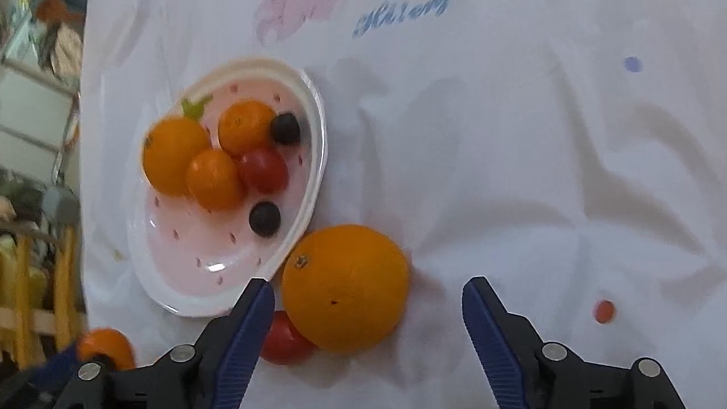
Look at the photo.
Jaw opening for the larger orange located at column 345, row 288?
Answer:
6.1 centimeters
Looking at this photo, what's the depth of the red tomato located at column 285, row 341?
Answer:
17.0 centimeters
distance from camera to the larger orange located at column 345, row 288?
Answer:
14.3 centimeters
